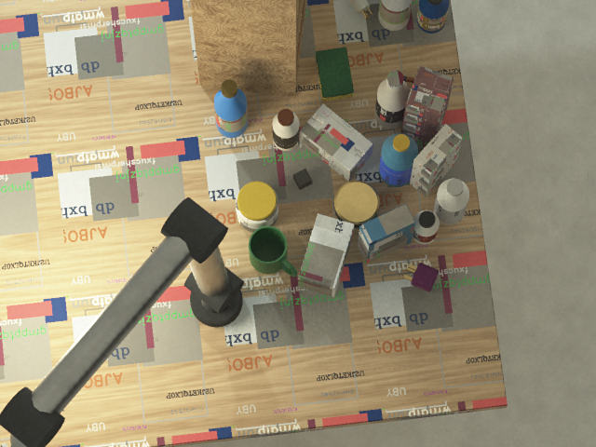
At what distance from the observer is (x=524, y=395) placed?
5358 mm

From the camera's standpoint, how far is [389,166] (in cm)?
459.5

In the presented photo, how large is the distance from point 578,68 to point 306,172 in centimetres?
105.4

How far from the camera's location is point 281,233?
460.5cm

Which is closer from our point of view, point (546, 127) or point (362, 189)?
point (362, 189)

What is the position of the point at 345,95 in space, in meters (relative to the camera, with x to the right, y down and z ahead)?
(0.091, -0.242, 4.742)

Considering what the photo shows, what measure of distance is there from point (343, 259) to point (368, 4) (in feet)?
1.688

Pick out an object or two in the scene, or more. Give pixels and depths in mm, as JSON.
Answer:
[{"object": "sponge", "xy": [334, 74], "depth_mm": 4741}, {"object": "box", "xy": [326, 255], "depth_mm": 4610}]

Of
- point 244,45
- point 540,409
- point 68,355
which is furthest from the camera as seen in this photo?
point 540,409

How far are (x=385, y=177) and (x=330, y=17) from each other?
342 millimetres

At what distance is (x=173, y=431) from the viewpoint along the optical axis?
4611mm

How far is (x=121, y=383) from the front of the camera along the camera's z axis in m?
4.632

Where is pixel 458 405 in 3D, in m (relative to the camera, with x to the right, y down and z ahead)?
(0.296, 0.335, 4.624)

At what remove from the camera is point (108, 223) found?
15.430 ft

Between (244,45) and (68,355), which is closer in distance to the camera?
(68,355)

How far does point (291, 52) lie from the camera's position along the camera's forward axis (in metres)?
4.491

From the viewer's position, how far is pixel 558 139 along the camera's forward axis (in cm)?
549.2

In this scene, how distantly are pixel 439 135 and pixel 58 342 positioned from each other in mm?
801
